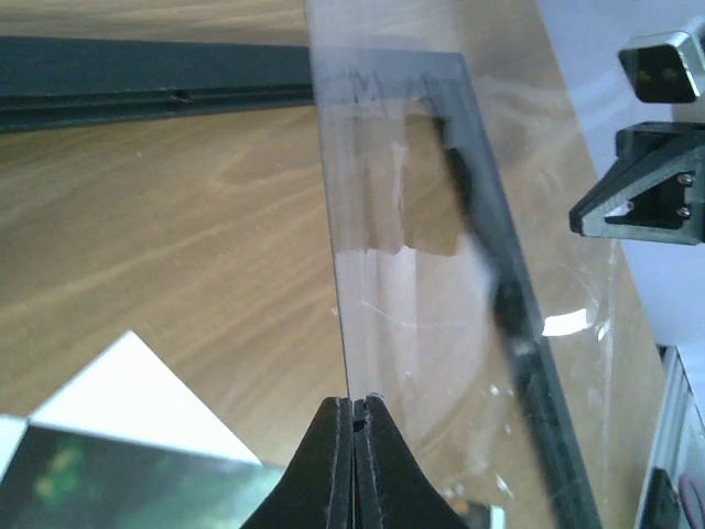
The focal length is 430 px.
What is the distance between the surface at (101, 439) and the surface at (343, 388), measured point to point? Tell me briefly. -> ~4.2 inches
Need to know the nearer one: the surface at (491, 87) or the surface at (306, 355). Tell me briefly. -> The surface at (306, 355), it seems.
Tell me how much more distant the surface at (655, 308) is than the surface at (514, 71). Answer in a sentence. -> My estimate is 8.0 inches.
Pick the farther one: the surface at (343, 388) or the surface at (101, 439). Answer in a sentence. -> The surface at (343, 388) is the more distant one.
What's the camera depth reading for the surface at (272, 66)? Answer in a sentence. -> I'd estimate 7.4 inches.
